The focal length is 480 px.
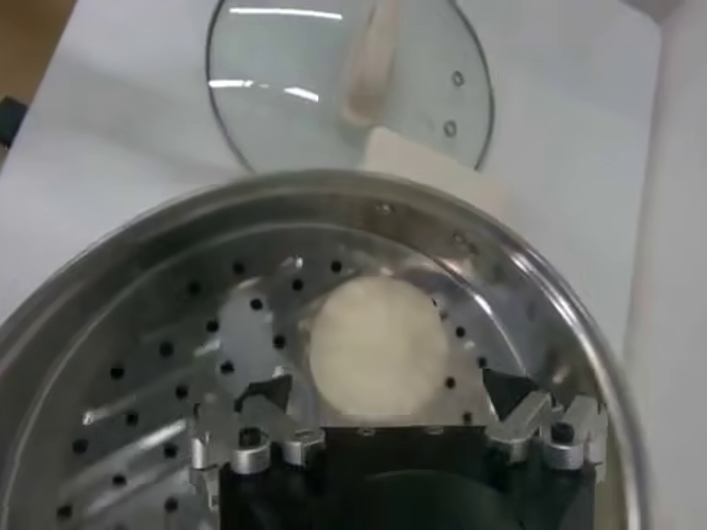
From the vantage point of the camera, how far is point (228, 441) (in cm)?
14.9

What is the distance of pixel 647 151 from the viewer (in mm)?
533

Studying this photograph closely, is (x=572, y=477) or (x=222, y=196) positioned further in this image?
(x=222, y=196)

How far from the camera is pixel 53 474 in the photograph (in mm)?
216

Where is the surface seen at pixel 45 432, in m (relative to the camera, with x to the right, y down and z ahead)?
(-0.140, 0.076, 0.216)

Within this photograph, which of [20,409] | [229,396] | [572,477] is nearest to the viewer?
[572,477]

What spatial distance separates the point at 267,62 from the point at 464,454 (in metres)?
0.397

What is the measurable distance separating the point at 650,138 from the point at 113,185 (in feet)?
1.850

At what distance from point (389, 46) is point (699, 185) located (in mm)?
345

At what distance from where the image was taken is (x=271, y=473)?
0.465ft

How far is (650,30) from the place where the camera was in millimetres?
569

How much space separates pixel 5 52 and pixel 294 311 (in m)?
1.227

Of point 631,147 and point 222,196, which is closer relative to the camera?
point 222,196

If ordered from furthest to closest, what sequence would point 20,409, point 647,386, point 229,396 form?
1. point 647,386
2. point 229,396
3. point 20,409

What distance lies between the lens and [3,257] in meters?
0.358

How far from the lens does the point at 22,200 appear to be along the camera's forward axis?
0.368 metres

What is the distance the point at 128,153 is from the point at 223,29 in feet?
0.477

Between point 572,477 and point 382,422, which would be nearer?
point 572,477

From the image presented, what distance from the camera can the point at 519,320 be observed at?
0.831 feet

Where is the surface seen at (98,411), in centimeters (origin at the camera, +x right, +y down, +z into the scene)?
(-12.1, 7.0, 22.7)

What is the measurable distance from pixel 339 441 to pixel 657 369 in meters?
0.425

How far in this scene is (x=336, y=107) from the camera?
445 mm

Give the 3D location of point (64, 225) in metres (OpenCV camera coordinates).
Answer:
(-0.224, -0.031, 0.373)
